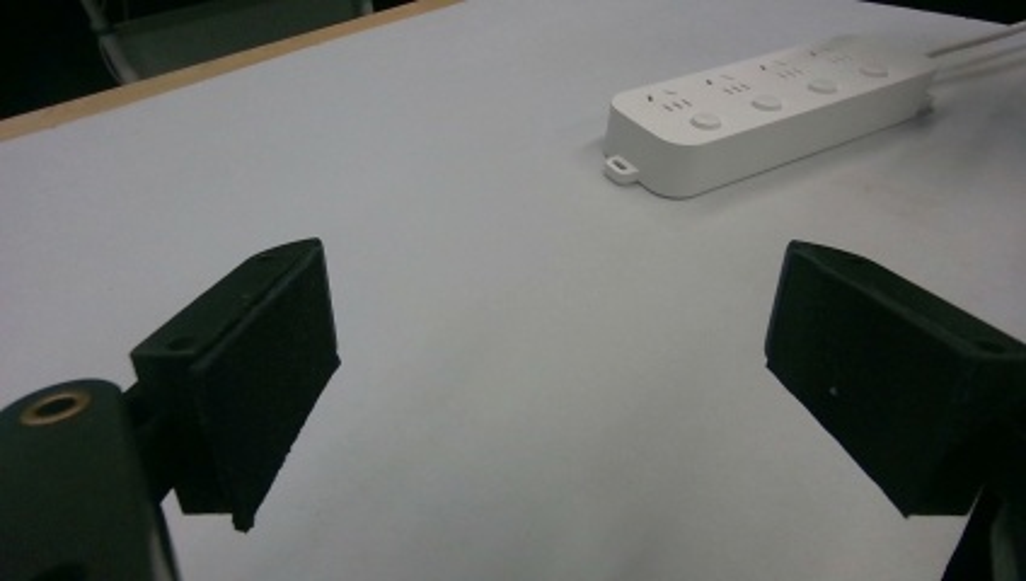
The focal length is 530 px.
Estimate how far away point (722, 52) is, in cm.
42.1
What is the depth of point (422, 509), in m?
0.162
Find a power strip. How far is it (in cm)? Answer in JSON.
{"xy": [715, 127], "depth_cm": 26.5}
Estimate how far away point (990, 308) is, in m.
0.211
